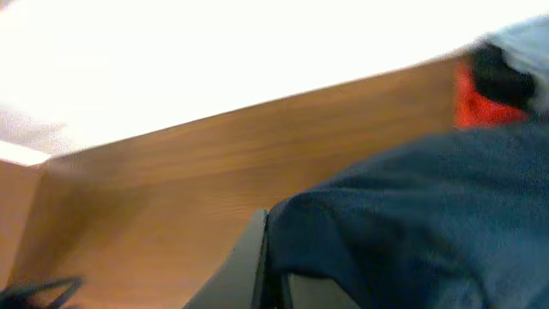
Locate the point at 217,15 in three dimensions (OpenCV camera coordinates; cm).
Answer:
(-8.1, -20.6, 41.2)

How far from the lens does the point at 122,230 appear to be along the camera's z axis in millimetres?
687

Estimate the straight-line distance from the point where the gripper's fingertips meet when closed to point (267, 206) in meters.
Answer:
0.447

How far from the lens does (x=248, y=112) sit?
63.4 cm

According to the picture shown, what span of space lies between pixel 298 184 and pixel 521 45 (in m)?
0.386

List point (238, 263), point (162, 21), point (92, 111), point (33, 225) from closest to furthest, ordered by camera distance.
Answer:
point (238, 263)
point (162, 21)
point (92, 111)
point (33, 225)

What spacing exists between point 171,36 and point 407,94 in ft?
1.357

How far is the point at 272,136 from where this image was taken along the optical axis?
58.4 cm

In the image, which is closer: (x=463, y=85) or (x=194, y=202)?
(x=463, y=85)

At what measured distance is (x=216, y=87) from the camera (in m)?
0.579

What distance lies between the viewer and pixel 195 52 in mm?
485

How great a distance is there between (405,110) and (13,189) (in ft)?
3.793

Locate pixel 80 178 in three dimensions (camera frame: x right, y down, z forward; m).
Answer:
(-0.584, 0.075, 0.841)

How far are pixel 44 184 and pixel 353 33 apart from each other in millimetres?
1053

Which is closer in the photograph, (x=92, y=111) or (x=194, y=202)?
(x=194, y=202)

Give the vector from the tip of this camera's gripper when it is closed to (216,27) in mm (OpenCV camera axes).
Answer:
(-87, -232, 340)

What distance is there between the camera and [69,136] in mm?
797

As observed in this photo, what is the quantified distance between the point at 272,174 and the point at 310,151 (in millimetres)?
88

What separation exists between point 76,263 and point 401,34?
0.905 metres

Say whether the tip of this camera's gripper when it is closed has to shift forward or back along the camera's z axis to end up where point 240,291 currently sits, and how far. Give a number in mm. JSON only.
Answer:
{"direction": "back", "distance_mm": 44}

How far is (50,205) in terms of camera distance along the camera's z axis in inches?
34.01

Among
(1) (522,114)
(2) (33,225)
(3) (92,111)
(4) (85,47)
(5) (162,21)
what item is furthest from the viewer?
(2) (33,225)

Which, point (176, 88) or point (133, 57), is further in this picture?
point (176, 88)

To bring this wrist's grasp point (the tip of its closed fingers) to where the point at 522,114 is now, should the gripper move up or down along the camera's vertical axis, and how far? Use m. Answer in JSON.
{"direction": "up", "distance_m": 0.086}

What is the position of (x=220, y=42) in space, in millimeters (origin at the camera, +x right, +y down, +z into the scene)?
(-85, -185, 463)

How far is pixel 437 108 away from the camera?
461 mm

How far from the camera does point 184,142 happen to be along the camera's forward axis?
694mm
